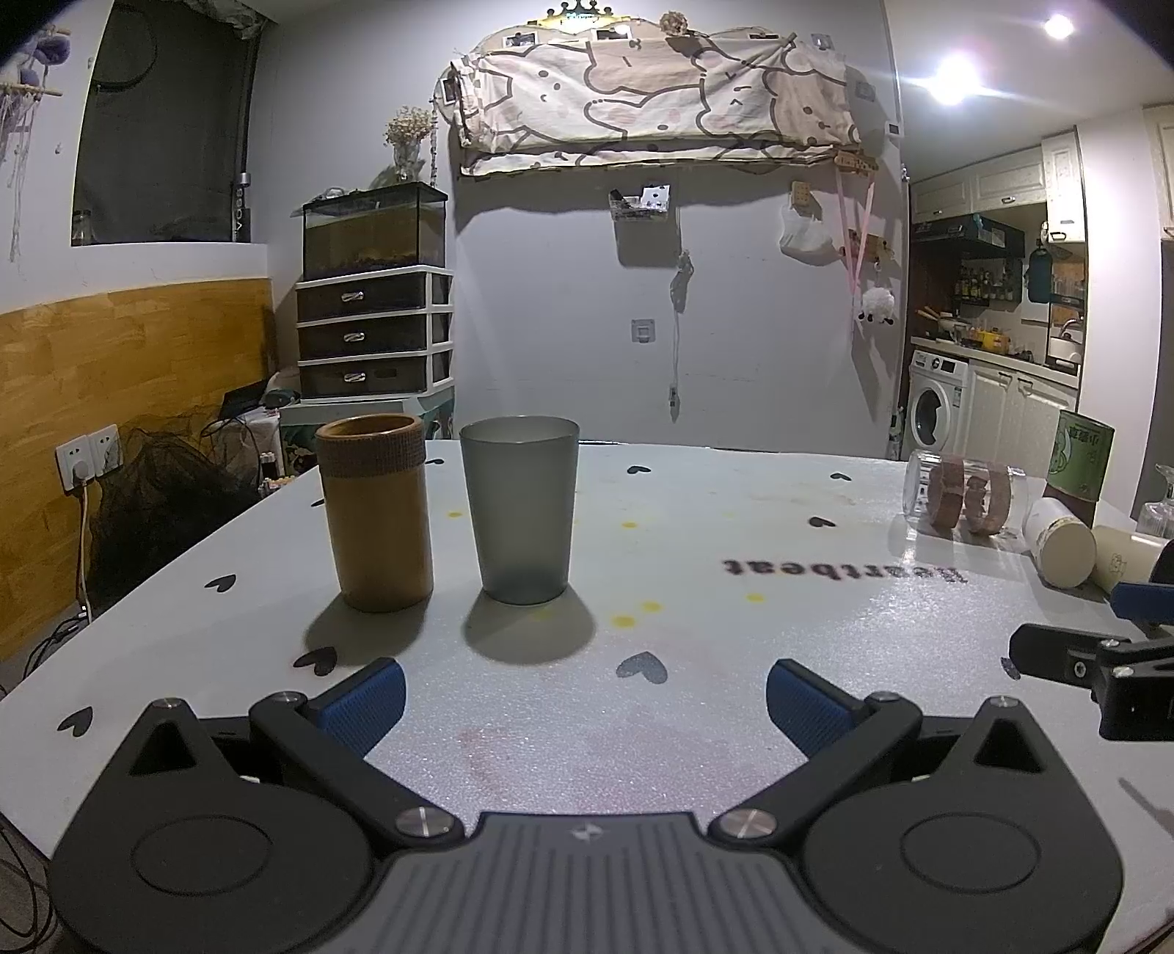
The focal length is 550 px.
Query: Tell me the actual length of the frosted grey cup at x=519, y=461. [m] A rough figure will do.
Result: Around 0.12 m.
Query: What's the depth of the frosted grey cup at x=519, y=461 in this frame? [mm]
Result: Around 317 mm.
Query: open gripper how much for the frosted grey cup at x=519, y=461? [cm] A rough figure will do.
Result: Around 6 cm.
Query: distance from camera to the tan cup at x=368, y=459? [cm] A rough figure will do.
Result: Around 30 cm.
